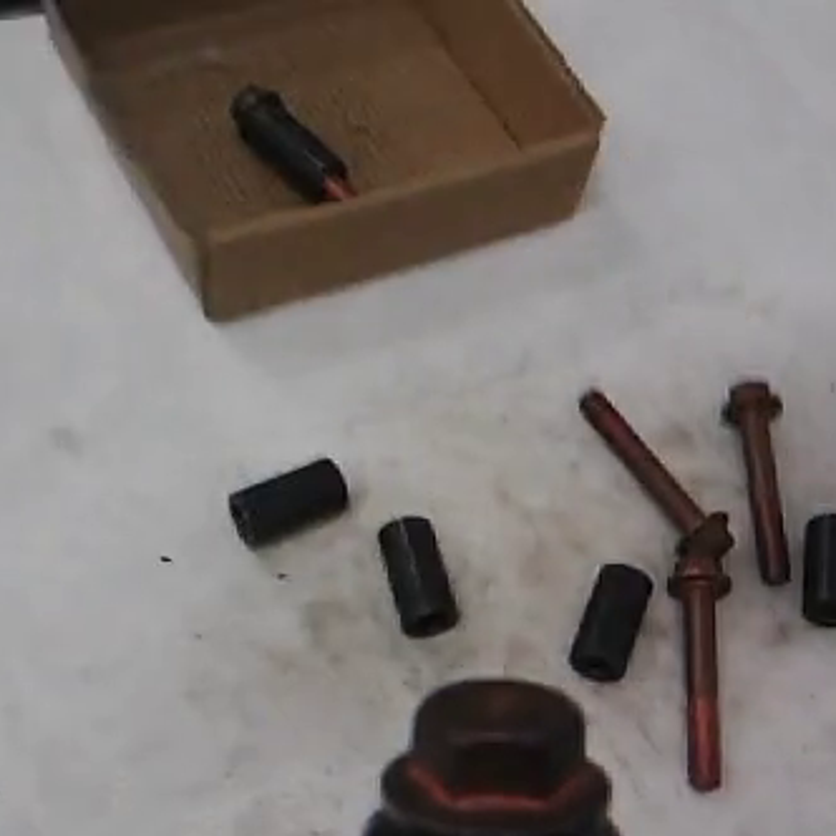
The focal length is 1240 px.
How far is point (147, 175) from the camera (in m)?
0.438
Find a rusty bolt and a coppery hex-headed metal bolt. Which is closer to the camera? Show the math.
Rusty bolt: pixel (499, 766), depth: about 10.4 cm
Coppery hex-headed metal bolt: pixel (751, 409), depth: about 44.9 cm
Comparison: 10.4 < 44.9
Closer to the camera: rusty bolt
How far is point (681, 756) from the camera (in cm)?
37.9
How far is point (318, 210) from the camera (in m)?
0.416
